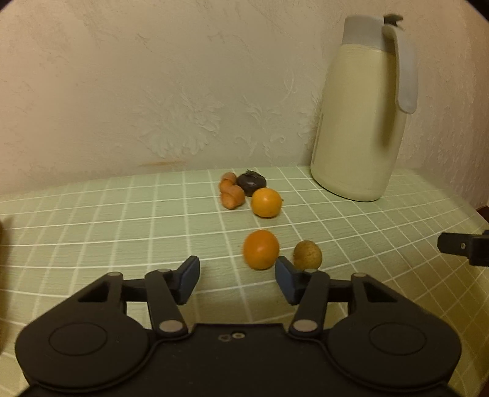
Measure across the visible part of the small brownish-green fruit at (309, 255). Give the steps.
Real size ≈ 2.5 cm
Opposite edges: (292, 255), (322, 255)
Size in the image = 322 - 292 = 30 px
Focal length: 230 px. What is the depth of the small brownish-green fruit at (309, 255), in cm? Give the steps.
Depth = focal length · real size / size in the image = 230 · 2.5 / 30 = 19.2 cm
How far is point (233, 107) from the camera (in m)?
0.33
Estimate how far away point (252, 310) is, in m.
0.15
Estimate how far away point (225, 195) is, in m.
0.26
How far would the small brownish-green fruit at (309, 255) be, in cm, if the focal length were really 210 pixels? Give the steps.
Depth = focal length · real size / size in the image = 210 · 2.5 / 30 = 17.5 cm
